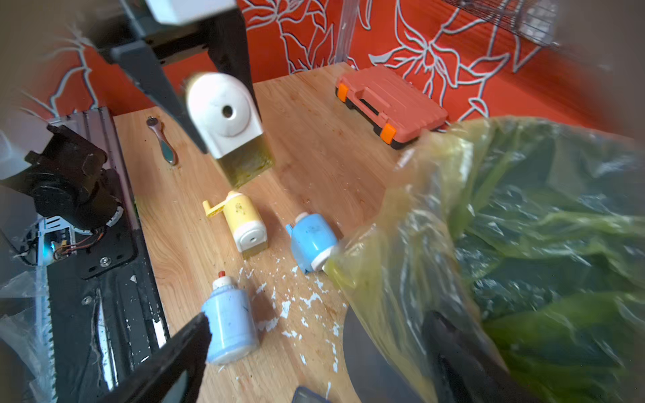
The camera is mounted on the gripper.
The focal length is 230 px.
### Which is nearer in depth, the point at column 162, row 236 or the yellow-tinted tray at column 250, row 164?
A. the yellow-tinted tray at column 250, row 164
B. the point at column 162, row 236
A. the yellow-tinted tray at column 250, row 164

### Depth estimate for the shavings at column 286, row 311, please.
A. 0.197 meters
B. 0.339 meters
B. 0.339 meters

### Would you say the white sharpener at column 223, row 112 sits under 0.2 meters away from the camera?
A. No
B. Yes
B. Yes

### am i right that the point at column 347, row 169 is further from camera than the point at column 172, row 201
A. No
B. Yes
B. Yes

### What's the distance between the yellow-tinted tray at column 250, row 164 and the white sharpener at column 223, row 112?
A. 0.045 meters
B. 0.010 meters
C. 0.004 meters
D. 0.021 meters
A. 0.045 meters

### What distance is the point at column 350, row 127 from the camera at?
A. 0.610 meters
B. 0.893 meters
A. 0.610 meters

